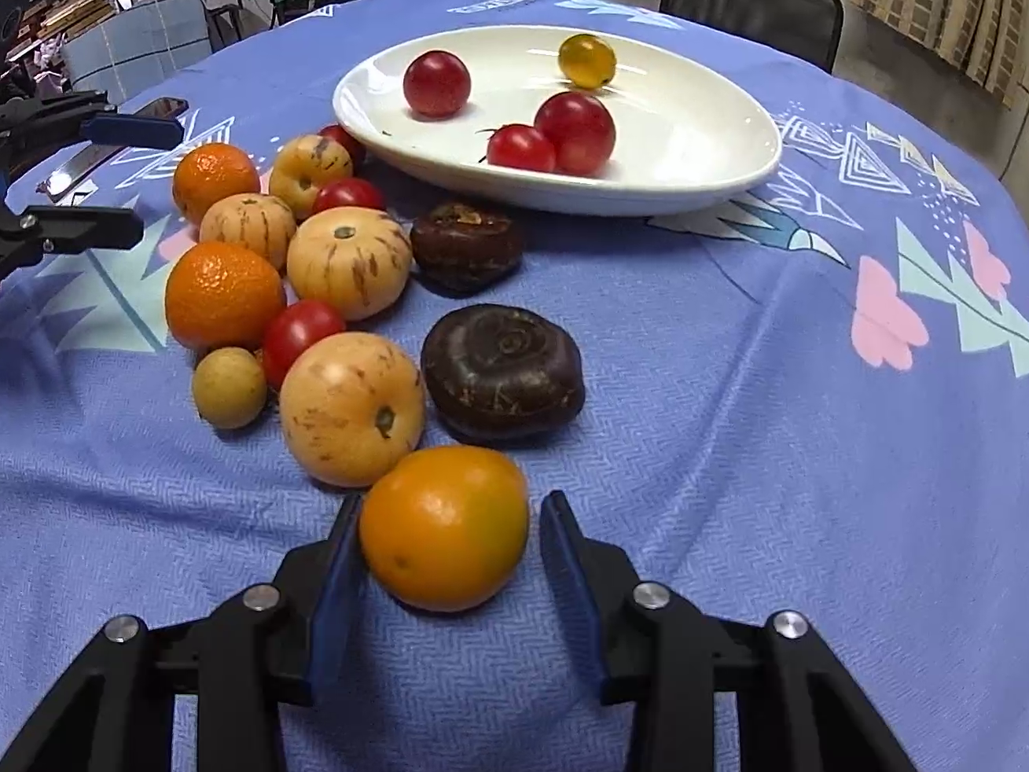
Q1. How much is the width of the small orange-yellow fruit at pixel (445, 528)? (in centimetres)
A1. 3.8 centimetres.

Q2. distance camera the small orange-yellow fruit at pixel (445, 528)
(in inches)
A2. 3.8 inches.

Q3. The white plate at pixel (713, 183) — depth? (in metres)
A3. 0.158 metres.

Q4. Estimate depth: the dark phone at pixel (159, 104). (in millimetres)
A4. 360 millimetres.

